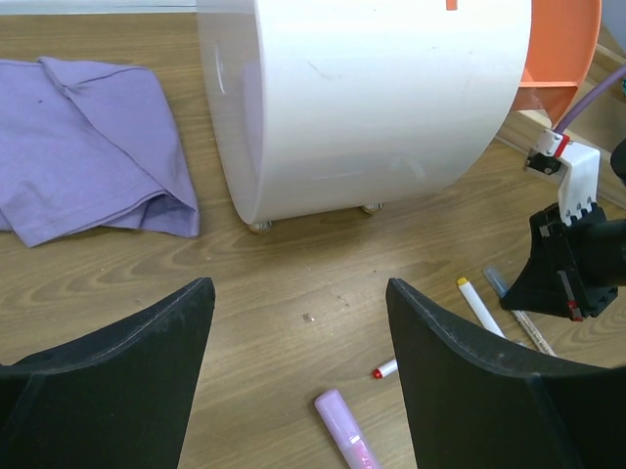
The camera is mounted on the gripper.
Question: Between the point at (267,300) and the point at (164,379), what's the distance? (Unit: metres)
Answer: Looks like 0.259 metres.

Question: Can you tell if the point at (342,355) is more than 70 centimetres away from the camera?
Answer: No

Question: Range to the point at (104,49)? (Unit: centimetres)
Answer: 41.7 centimetres.

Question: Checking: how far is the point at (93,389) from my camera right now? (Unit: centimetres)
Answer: About 7.0 centimetres from the camera.

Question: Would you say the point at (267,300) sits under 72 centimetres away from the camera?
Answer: Yes

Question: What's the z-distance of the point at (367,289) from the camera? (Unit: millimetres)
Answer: Looks like 391 millimetres.

